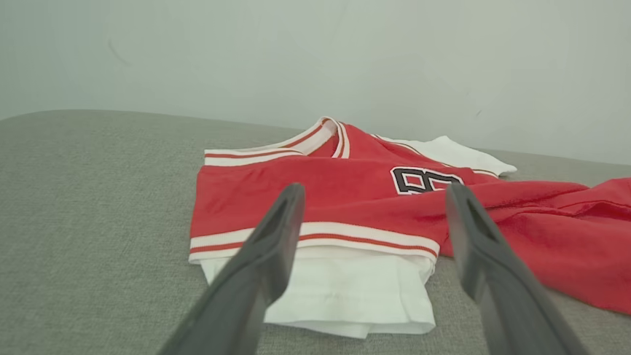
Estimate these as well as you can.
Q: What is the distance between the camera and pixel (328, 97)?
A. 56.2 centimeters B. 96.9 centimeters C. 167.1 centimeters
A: A
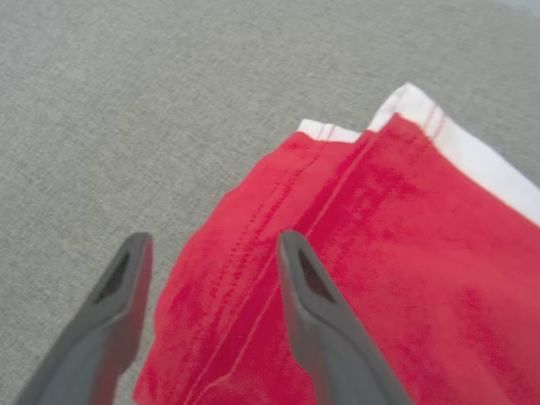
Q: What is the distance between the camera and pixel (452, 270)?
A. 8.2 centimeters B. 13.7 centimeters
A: B
